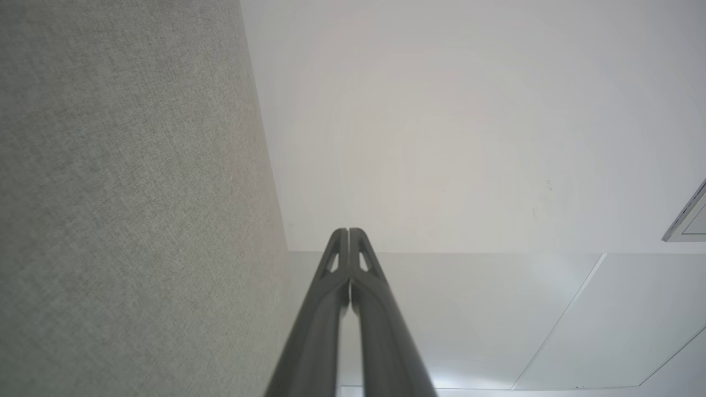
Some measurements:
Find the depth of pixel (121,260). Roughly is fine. 6 inches
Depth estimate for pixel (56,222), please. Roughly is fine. 5 inches
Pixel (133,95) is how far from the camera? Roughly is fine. 6 inches
